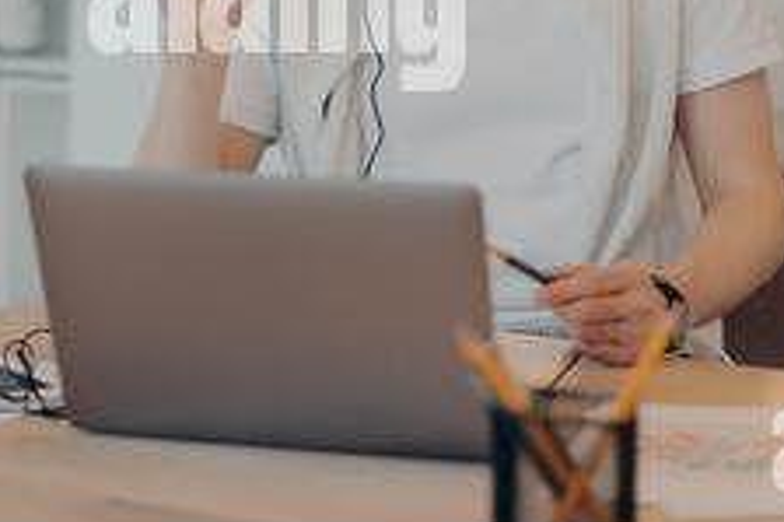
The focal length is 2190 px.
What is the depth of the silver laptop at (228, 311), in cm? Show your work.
Opposite edges: (44, 303), (492, 326)
Real span ≈ 28.2 cm
Span in the image = √((492 − 44)² + (326 − 303)²) = 449 px
Distance = focal length × real span ÷ span in the image = 2190 × 28.2 ÷ 449 = 137.5 cm
